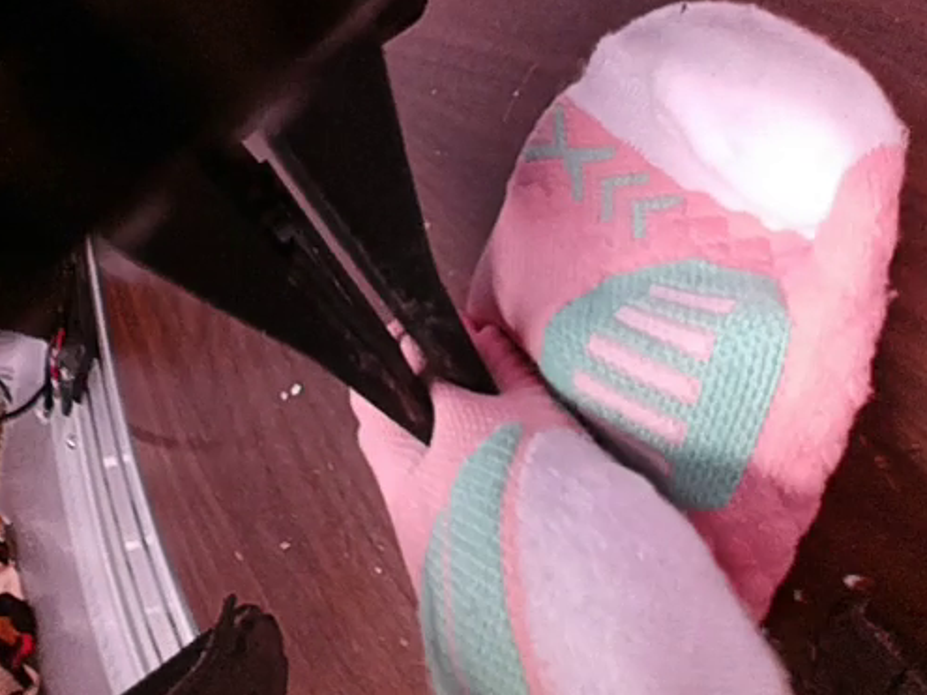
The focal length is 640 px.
The planar move that aligns the end effector with the pink sock at pixel (x=690, y=251) is 2.3 cm to the right and 5.4 cm up.
The forward distance from the fingertips along the gripper's axis to the pink sock at pixel (x=690, y=251) is 3.6 cm.
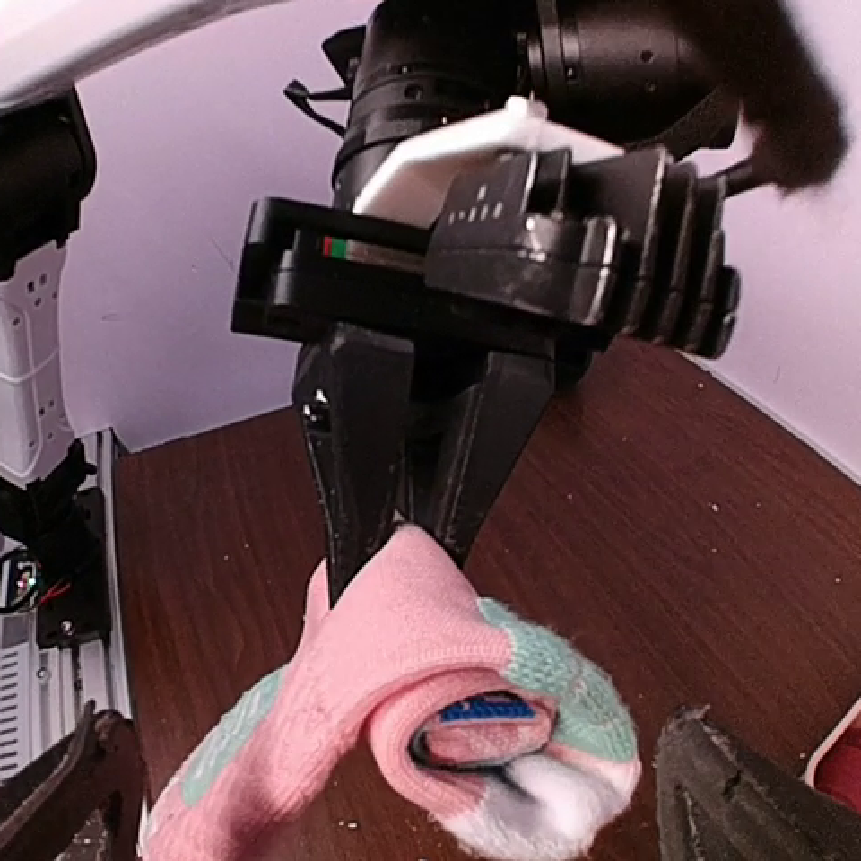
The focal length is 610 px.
The planar move that aligns the end effector with the pink sock is 0.4 cm to the right and 1.3 cm up.
The forward distance from the fingertips along the gripper's axis to the pink sock is 0.8 cm.
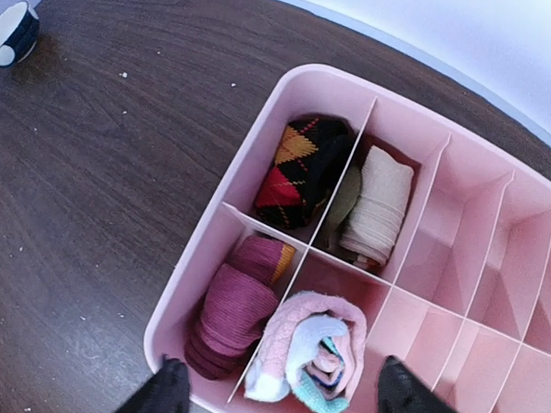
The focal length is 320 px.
The forward distance from the fingertips along the gripper's axis to the pink divided tray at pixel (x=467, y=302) is 8.2 cm.
